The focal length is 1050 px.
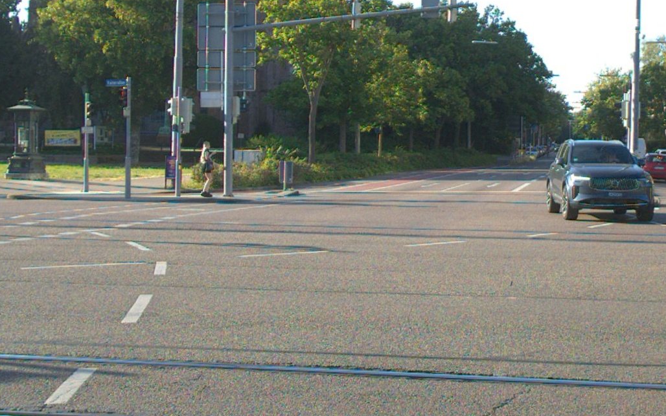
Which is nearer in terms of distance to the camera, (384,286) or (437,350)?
(437,350)

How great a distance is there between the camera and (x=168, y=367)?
24.3 feet

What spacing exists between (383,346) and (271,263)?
5.54m

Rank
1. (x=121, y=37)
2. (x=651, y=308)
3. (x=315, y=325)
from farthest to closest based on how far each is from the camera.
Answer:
(x=121, y=37), (x=651, y=308), (x=315, y=325)

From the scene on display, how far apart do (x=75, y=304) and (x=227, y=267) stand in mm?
3243

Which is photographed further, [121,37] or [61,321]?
[121,37]

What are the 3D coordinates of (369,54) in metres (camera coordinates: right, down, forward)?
(2.21, -8.85, 63.04)

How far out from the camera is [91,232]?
60.1 feet

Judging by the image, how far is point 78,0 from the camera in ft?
216

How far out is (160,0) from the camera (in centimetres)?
6764

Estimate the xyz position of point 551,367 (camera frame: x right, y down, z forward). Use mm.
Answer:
(1539, 1073, 7358)

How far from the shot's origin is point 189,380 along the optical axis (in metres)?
7.07

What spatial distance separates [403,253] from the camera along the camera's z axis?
14.8 m

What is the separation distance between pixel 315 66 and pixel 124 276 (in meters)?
46.8

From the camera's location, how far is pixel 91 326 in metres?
8.79

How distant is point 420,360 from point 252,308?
8.38ft

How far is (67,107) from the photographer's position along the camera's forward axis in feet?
242

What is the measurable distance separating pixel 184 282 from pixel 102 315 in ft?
7.18

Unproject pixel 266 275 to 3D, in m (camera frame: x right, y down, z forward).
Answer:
(-0.73, 0.72, 11.89)

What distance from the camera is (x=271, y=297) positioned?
10281mm

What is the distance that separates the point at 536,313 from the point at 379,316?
4.54 feet

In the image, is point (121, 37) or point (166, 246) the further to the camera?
point (121, 37)

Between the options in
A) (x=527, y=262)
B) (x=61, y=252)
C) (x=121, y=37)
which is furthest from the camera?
(x=121, y=37)
